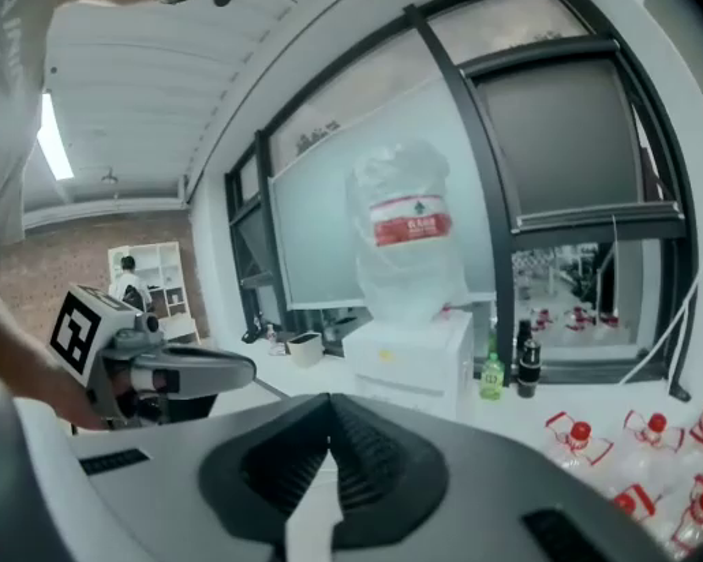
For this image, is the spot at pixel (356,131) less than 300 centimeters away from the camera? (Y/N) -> Y
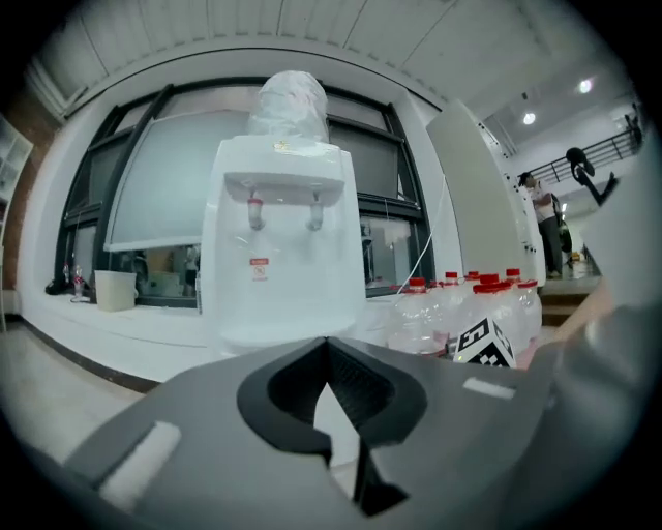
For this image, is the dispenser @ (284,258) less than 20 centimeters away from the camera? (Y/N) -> N
